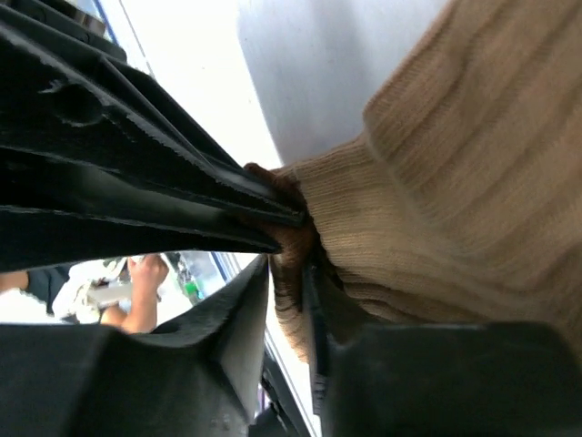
Q: Say how much deeper the surface at column 276, row 245 sits than the surface at column 417, row 277. Answer in millimetres. Just the number.
A: 25
Q: Can you tell if the surface at column 188, row 198 is more than 60 millimetres away from the camera?
A: yes
Q: how far away is the surface at column 202, row 54 from the camera in this shot
Answer in millimetres. Just the number.
A: 173
